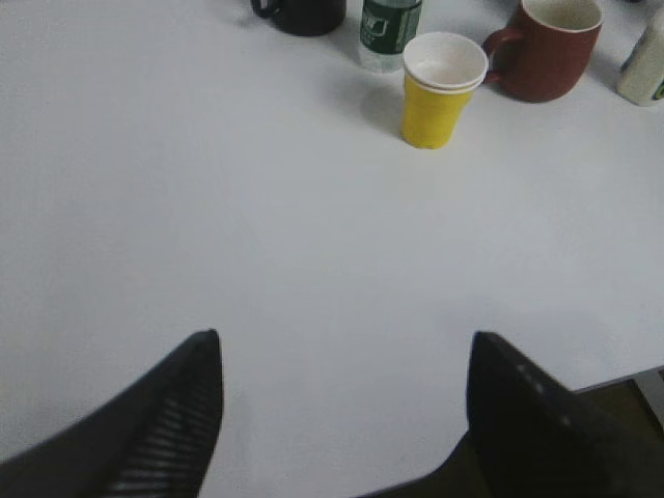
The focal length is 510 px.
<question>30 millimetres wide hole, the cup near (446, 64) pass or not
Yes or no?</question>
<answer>no</answer>
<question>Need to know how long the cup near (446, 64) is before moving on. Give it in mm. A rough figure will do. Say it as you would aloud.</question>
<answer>ninety-seven millimetres</answer>
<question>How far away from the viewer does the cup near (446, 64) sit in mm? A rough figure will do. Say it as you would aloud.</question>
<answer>four hundred sixty-six millimetres</answer>
